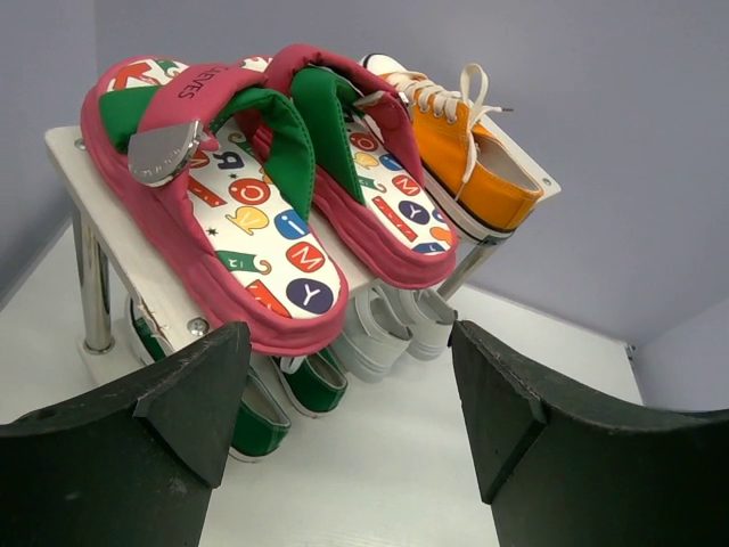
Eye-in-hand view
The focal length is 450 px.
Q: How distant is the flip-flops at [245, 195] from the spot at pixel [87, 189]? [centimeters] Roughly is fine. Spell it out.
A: Ten centimetres.
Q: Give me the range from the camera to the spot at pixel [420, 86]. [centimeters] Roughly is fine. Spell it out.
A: Forty-two centimetres.
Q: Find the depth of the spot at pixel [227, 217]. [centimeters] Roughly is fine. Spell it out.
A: Twenty-six centimetres.
